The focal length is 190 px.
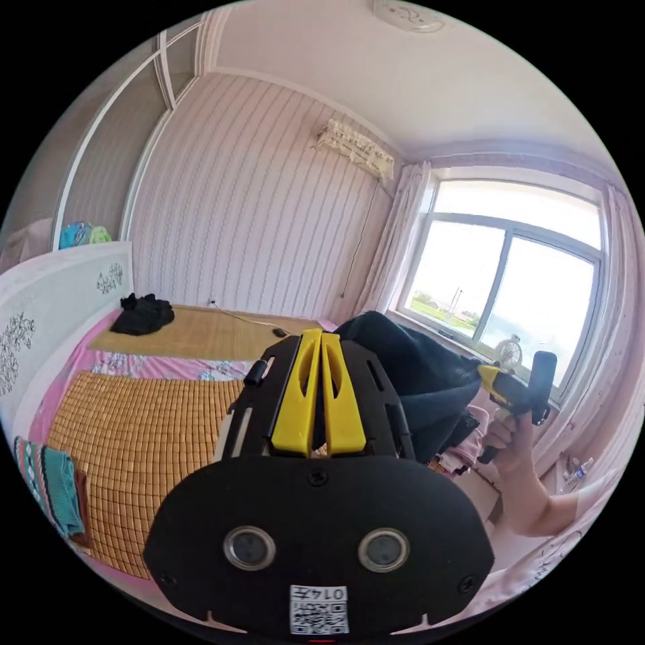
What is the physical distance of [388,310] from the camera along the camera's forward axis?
239.6cm

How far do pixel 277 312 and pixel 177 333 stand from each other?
1223 millimetres

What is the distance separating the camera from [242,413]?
68 mm

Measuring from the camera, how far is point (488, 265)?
58.95 inches

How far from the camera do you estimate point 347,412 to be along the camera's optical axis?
70mm

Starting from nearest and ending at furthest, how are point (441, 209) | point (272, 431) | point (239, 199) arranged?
point (272, 431) → point (239, 199) → point (441, 209)

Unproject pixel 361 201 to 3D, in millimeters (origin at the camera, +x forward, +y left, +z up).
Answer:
(2027, -476, 1606)

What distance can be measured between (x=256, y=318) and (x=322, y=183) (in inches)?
66.11

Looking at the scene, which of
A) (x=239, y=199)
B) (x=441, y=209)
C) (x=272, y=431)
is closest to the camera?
(x=272, y=431)

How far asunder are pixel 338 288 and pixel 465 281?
1.585 m

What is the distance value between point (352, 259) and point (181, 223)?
2.045m

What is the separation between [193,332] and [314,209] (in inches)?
68.96

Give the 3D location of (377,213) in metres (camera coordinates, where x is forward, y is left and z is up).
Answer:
(2.190, -0.713, 1.548)

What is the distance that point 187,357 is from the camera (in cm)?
97.4

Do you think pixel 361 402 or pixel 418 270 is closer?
pixel 361 402

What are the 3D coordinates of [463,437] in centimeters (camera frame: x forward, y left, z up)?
(70.1, -70.9, -54.9)

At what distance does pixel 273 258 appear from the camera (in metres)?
1.939

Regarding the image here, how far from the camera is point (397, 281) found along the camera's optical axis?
223.9 centimetres

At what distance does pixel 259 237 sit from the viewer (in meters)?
1.767

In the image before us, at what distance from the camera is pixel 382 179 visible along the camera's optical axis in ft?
5.960

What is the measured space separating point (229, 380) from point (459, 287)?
2371 millimetres

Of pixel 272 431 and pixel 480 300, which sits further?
pixel 480 300

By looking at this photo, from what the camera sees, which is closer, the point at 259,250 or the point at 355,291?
the point at 259,250
